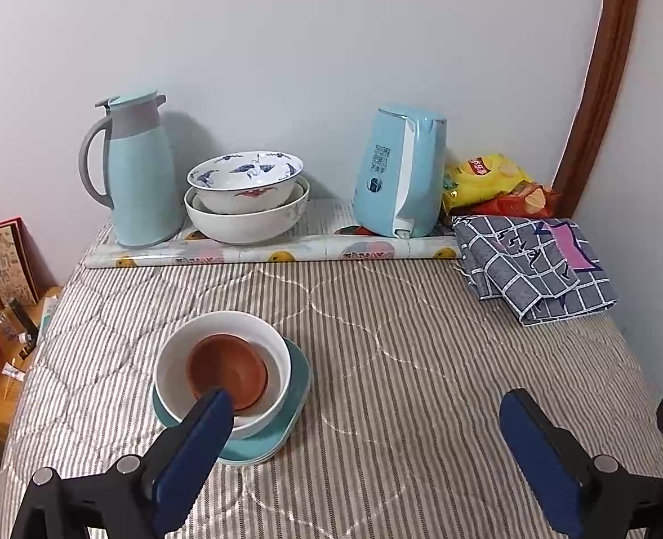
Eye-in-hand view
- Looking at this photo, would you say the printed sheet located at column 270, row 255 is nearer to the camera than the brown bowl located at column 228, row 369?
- No.
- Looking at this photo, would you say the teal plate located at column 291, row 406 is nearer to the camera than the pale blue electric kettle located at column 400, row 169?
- Yes.
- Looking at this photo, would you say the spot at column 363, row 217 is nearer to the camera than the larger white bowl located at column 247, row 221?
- No.
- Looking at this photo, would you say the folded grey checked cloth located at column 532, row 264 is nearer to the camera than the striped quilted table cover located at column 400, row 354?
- No.
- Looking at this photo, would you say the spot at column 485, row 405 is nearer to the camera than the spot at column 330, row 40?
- Yes.
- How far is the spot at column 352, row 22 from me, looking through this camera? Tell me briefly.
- Looks like 18.4 inches.
